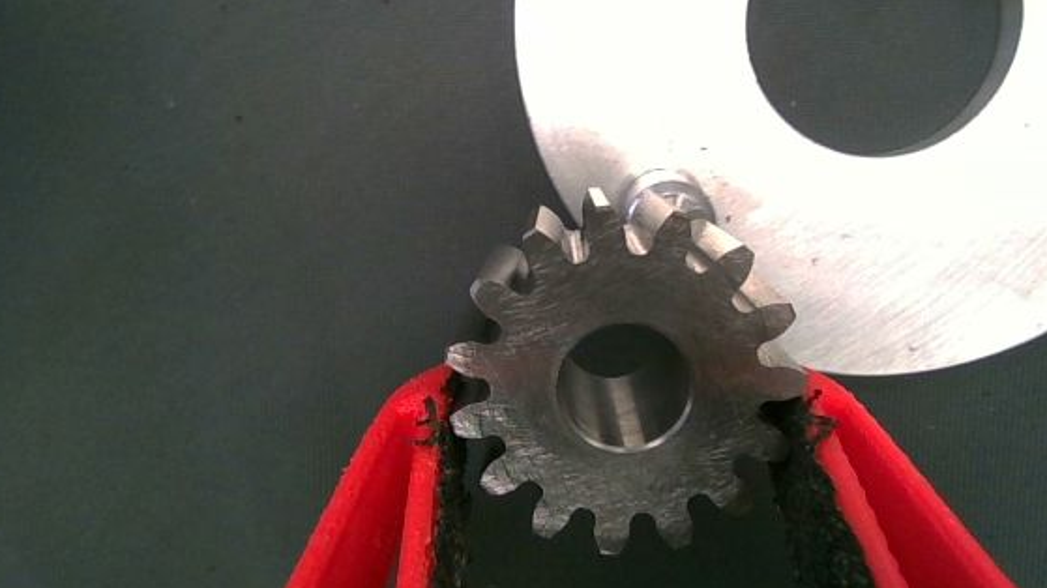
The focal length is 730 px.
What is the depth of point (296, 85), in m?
0.146
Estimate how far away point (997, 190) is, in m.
0.135
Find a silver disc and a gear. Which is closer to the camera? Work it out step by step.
Silver disc: at (939, 253), depth: about 13.8 cm
Gear: at (639, 435), depth: about 8.7 cm
Compare the depths: 8.7 < 13.8
Closer to the camera: gear
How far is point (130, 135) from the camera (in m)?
0.150
